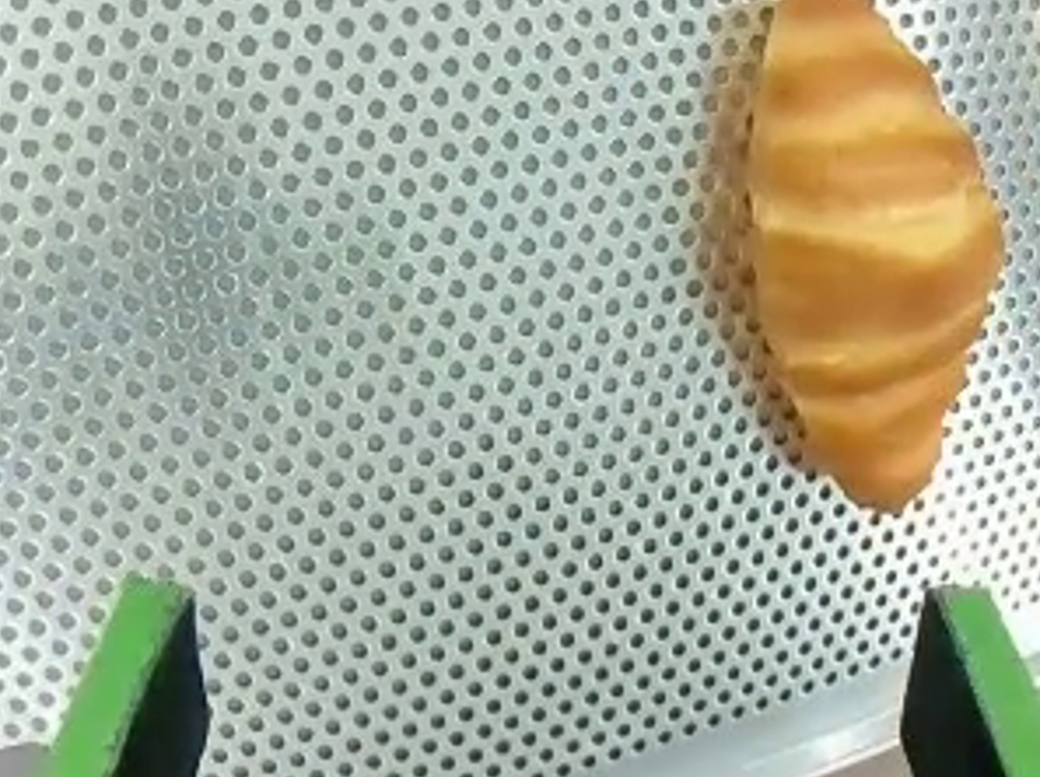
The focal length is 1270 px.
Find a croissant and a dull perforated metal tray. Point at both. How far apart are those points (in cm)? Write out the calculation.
Croissant: pixel (873, 204), depth ≈ 30.3 cm
Dull perforated metal tray: pixel (204, 180), depth ≈ 30.0 cm
Gap in the image plane ≈ 16.3 cm
Depth gap = 30.3 - 30.0 = 0.3 cm
Straight-line distance = √(gap in the image plane² + depth gap²) = √(16.3² + 0.3²) = 16.3 cm
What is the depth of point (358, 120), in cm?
30.7
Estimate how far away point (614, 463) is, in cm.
34.1
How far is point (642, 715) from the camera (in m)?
0.355
